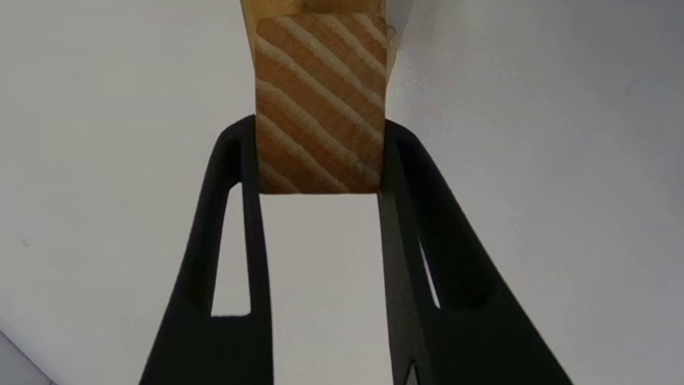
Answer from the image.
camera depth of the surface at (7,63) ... 22.9 cm
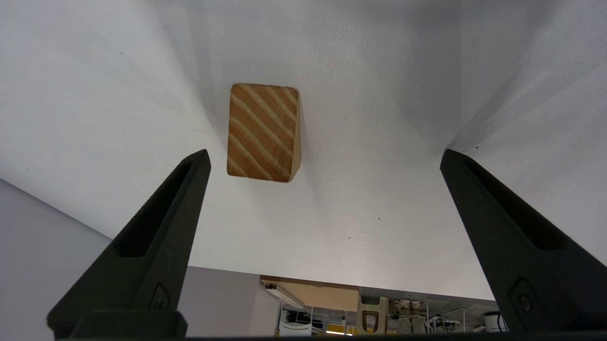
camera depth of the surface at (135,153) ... 17.0 cm
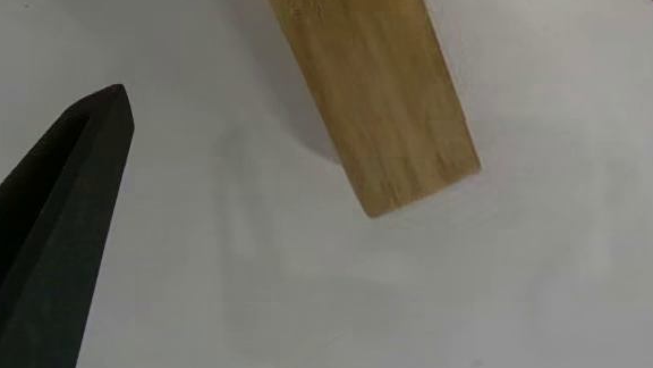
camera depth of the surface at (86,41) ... 17.1 cm
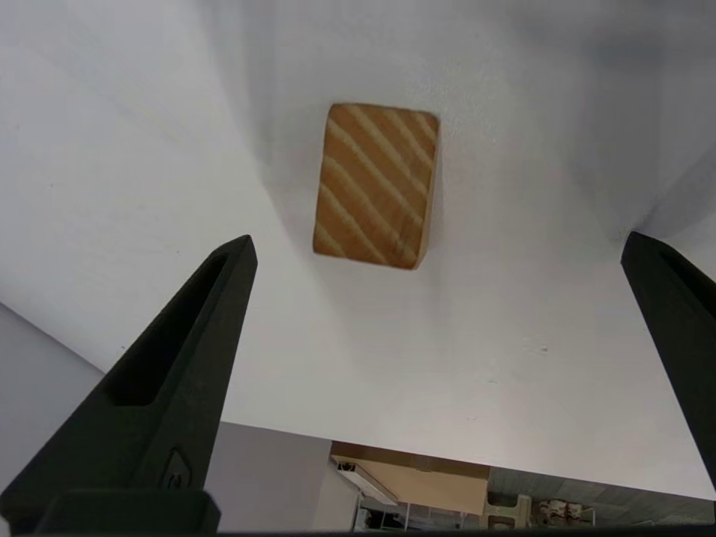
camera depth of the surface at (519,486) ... 275.5 cm
